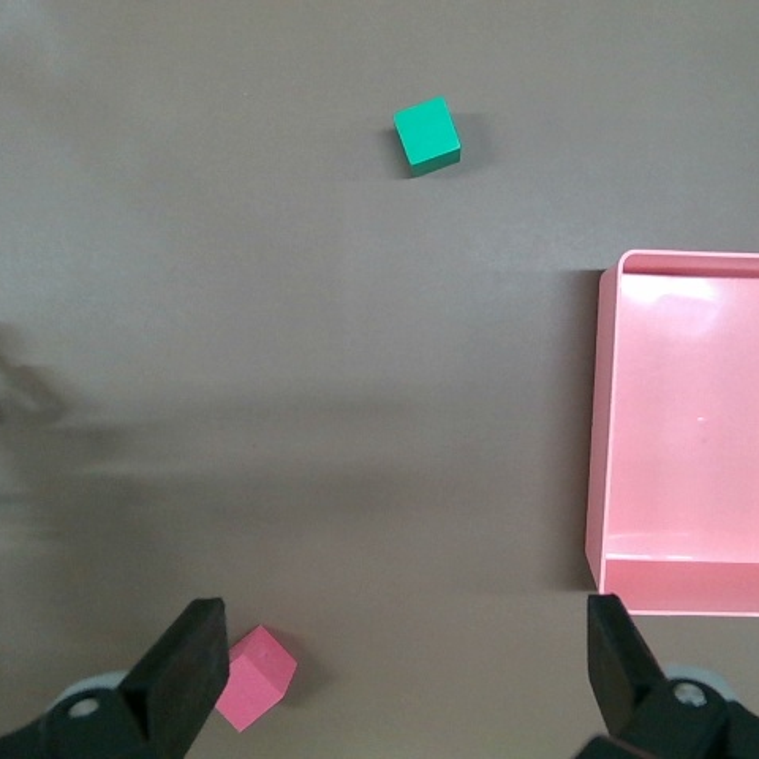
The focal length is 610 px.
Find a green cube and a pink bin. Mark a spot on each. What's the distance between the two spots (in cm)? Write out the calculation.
Green cube: at (429, 135), depth ≈ 54.5 cm
Pink bin: at (745, 362), depth ≈ 61.2 cm
Offset in the image plane ≈ 37.4 cm
Depth offset = 61.2 - 54.5 = 6.7 cm
Total distance = √(offset in the image plane² + depth offset²) = √(37.4² + 6.7²) = 38.0 cm
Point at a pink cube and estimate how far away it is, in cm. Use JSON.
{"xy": [263, 668], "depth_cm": 59.6}
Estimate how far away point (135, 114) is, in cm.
59.1
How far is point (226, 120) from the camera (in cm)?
59.1
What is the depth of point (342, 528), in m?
0.637
